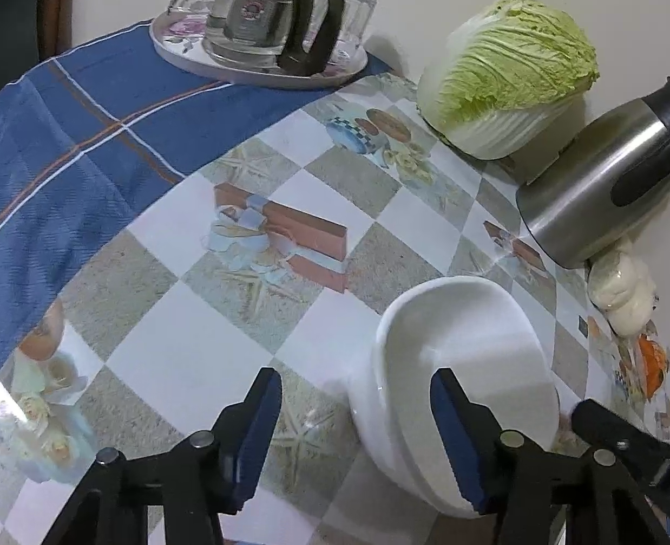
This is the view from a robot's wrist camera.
> What's the camera depth reading for the spot at pixel (267, 327) (cm)?
17.1 centimeters
> What is the true 3D distance from the spot at pixel (368, 536) to the spot at pixel (631, 224) (cm)?
39.9 centimeters
> I want to know how far the spot at pixel (239, 416) is from the camera. Give it in cm.
8.1 centimeters
> Tell me the distance between the camera and the spot at pixel (330, 518). Give it in cm.
13.2 centimeters
> Which is at less depth: the spot at pixel (631, 224) or the spot at pixel (368, 536)?
the spot at pixel (368, 536)
